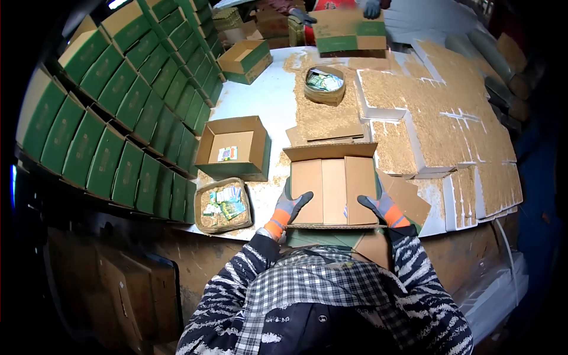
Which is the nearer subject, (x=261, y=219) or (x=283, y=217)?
(x=283, y=217)

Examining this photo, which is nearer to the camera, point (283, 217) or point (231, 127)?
point (283, 217)

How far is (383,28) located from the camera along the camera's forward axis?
0.676m

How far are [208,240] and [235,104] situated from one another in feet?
3.884

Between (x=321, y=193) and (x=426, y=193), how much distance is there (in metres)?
0.534

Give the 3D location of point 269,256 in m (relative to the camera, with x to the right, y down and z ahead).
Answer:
(-0.057, 0.207, 0.430)

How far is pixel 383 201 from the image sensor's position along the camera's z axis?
0.433m

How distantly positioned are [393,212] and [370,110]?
17.79 inches

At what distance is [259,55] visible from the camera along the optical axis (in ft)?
2.785

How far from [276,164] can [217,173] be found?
0.246 metres

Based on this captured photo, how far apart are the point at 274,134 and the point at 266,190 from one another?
252mm

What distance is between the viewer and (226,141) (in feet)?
2.430

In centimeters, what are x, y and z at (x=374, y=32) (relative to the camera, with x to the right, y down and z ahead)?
(46.7, -80.1, 70.2)

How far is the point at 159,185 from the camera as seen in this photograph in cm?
51.7

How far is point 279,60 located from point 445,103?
0.982 meters

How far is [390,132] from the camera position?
65.7 centimetres

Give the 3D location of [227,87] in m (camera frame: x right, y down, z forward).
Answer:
(-0.393, -0.536, 0.974)

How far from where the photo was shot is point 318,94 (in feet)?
2.365

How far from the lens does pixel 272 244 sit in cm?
43.3

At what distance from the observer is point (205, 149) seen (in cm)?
71.7

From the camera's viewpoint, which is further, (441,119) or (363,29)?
(363,29)

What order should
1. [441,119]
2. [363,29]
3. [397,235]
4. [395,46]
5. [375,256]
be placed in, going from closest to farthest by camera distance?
[397,235] < [375,256] < [441,119] < [363,29] < [395,46]

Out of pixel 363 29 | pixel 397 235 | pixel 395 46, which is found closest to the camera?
pixel 397 235
